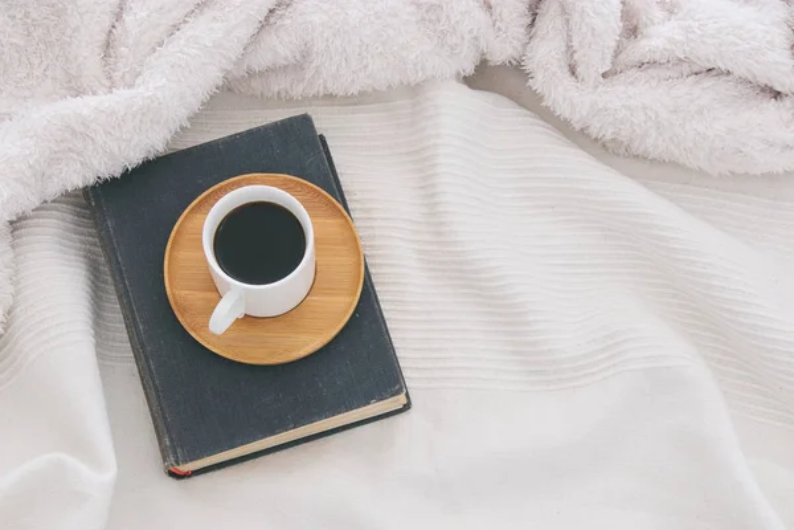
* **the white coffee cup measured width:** 7.7 centimeters
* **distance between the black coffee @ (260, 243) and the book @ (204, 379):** 11.3 centimeters
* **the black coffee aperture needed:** 6.4 centimeters
